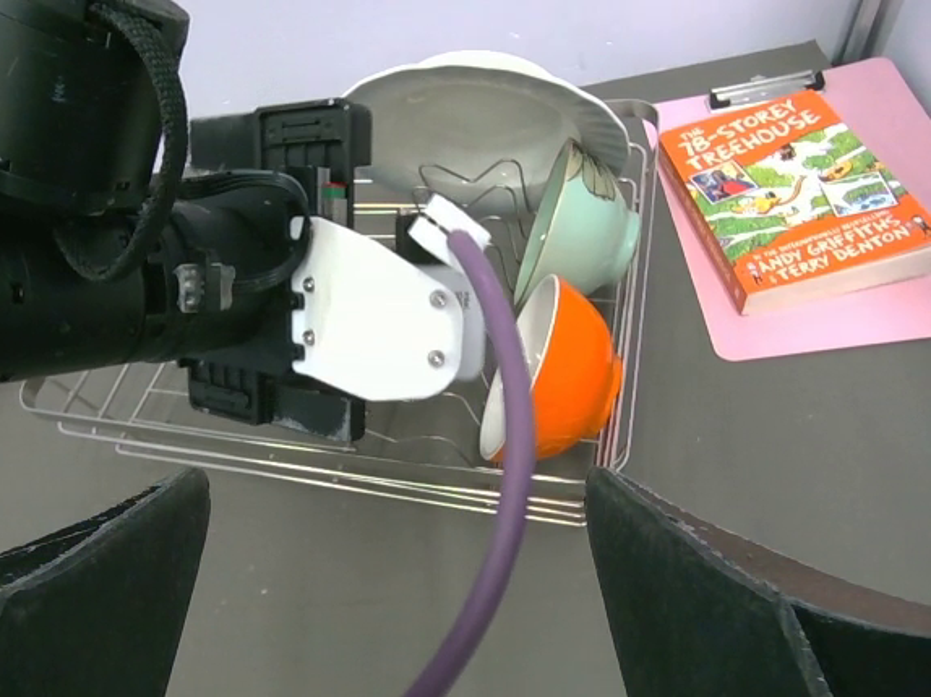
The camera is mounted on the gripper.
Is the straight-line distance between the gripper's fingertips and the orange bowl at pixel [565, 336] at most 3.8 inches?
No.
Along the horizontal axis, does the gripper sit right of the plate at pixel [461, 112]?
No.
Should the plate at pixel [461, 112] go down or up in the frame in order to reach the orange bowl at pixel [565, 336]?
Down.
